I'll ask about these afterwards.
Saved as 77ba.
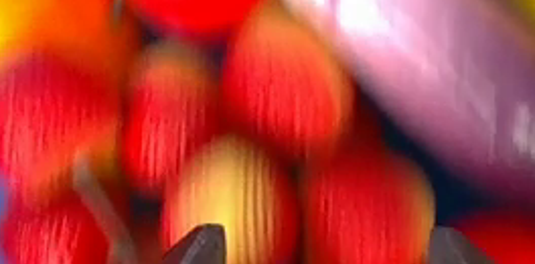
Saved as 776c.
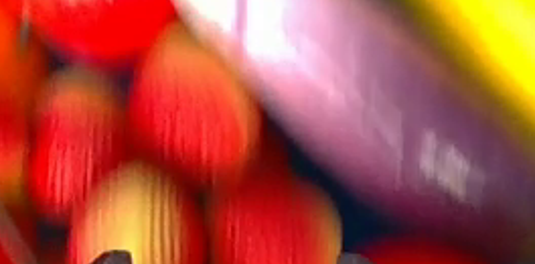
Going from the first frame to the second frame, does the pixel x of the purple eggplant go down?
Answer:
Yes
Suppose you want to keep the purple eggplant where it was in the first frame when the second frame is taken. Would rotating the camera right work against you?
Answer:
Yes
